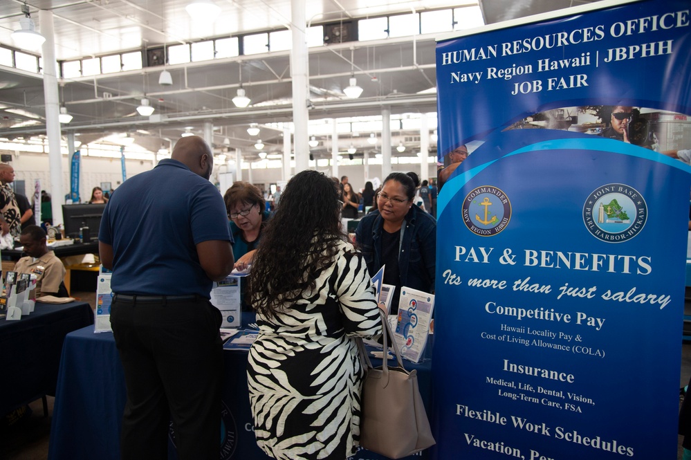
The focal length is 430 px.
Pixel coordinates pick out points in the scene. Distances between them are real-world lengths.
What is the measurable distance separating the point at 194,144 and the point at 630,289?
5.68 feet

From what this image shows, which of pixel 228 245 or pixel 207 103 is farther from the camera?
pixel 207 103

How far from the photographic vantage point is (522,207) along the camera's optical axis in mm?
1625

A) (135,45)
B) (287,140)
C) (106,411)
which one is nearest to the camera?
(106,411)

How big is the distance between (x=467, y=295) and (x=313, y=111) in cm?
1231

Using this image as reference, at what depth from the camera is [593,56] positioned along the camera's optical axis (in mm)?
1481

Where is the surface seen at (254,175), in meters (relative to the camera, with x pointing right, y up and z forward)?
(-7.13, 4.27, 33.62)

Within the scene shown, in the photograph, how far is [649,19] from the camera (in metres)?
1.40

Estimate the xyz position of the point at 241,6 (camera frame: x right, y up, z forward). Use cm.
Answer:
(-221, 476, 918)

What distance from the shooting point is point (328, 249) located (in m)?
1.39

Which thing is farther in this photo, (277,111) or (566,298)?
(277,111)

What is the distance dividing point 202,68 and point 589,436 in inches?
505

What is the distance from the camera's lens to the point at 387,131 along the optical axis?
546 inches

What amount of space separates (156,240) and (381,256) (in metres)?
1.25

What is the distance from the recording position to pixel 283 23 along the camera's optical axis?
8477mm

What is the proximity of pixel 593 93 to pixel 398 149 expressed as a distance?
23.7 metres

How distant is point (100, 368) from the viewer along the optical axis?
2047mm

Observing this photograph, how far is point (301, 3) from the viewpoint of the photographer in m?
7.95

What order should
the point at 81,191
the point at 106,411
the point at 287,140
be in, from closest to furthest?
the point at 106,411
the point at 287,140
the point at 81,191

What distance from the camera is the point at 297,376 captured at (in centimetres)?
142

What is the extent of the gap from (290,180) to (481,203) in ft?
2.51

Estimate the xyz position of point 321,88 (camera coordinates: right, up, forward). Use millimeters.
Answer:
(-764, 4605, 13984)

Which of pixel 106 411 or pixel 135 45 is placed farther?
pixel 135 45
